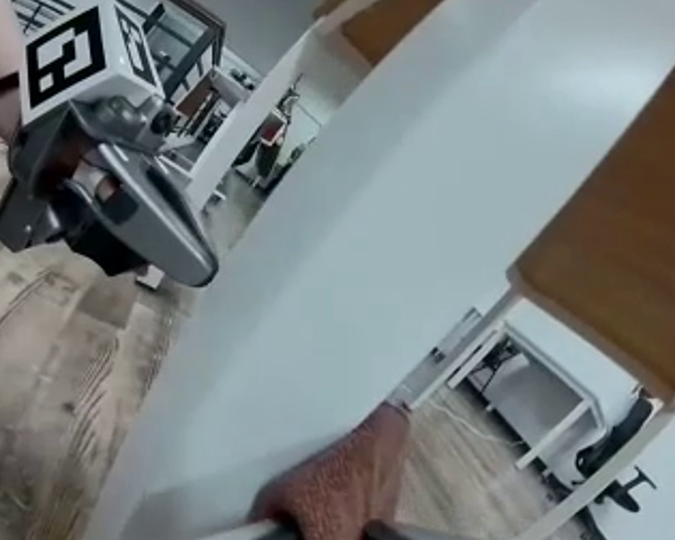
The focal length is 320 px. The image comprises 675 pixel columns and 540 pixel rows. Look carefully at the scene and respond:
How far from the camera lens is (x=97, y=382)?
393 millimetres

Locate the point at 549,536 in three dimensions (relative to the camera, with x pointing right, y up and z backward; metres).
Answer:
(1.082, -1.240, -1.059)

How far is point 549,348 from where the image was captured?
113.66 inches

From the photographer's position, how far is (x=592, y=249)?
0.621m

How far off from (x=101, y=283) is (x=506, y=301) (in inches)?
52.23

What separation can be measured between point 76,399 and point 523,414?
3515 millimetres

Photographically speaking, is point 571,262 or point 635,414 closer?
point 571,262

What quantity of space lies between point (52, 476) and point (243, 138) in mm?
680

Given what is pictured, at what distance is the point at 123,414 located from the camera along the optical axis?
1.234 ft

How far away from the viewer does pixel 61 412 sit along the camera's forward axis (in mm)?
310

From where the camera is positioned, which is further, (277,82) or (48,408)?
(277,82)

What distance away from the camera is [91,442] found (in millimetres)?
305

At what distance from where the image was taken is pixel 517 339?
7.727 feet

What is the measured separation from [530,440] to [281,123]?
346.9cm

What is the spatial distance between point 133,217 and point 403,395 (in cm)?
144.7

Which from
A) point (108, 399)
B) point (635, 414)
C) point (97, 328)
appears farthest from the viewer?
point (635, 414)

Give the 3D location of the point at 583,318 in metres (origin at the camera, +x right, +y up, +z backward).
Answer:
(0.825, -0.119, -0.930)

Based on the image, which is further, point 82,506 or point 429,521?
point 429,521

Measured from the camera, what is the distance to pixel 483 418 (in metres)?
2.418

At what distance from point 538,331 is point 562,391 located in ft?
2.279

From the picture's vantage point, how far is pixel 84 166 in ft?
0.557

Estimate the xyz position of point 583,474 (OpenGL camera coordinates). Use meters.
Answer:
(1.842, -1.373, -1.693)

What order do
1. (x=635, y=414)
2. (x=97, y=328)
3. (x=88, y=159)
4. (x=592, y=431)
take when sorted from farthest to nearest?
(x=592, y=431), (x=635, y=414), (x=97, y=328), (x=88, y=159)
